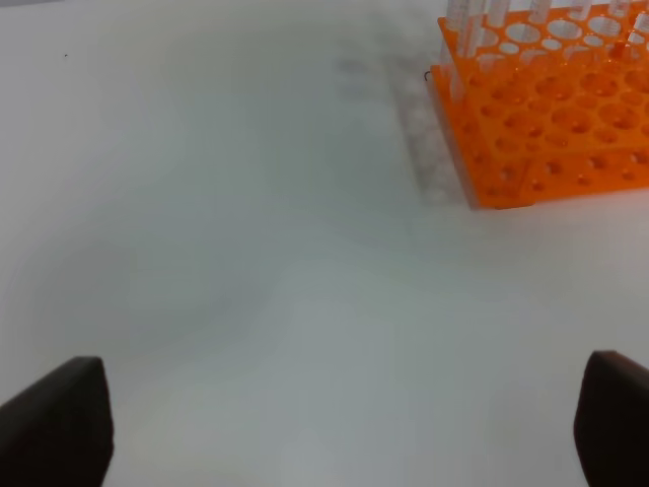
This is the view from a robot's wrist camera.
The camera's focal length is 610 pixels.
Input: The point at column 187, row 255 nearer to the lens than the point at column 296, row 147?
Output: Yes.
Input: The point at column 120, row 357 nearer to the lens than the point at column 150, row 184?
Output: Yes.
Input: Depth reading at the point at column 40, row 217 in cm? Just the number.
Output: 44.8
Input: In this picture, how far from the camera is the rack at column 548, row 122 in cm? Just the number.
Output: 43.8
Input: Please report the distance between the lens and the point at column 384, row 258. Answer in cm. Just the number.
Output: 43.0
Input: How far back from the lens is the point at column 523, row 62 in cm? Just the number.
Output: 48.8
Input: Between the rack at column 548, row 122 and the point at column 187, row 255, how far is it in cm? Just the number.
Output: 27.1
